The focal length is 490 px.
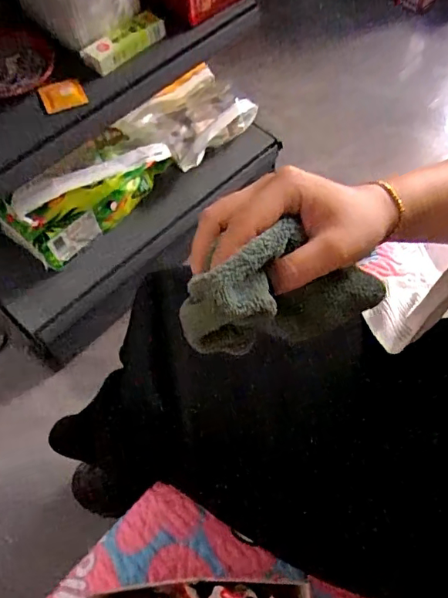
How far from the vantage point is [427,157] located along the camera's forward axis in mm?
1736

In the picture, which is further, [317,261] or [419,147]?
[419,147]

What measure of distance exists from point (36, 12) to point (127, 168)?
0.814 ft

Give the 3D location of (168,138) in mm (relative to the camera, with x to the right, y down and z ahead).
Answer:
(-119, -353, 1138)

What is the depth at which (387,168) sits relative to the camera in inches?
65.22

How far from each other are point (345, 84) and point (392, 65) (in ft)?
0.680

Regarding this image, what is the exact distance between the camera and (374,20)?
4.835 feet

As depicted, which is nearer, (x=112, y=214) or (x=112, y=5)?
(x=112, y=5)

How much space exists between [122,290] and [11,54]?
42.6cm

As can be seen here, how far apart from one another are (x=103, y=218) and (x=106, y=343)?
0.867 ft

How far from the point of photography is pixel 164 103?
3.479ft

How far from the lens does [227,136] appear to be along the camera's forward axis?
109.0 centimetres

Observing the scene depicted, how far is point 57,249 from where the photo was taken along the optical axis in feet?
3.060

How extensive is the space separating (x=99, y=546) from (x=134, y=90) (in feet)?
2.239

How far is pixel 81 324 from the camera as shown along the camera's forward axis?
1.022 m

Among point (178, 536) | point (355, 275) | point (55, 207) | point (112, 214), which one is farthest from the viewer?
point (112, 214)

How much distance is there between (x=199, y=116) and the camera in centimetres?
110.2

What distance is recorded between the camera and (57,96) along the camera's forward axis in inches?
31.12

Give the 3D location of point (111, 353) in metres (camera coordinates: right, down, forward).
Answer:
(-0.239, 0.121, 1.077)

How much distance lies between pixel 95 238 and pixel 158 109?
31.2 cm

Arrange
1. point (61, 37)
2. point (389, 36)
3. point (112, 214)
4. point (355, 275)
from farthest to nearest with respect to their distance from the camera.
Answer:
point (389, 36), point (112, 214), point (61, 37), point (355, 275)

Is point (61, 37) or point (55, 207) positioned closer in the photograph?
point (61, 37)

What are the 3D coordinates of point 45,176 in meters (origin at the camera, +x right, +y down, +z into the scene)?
(-0.286, -0.196, 0.845)
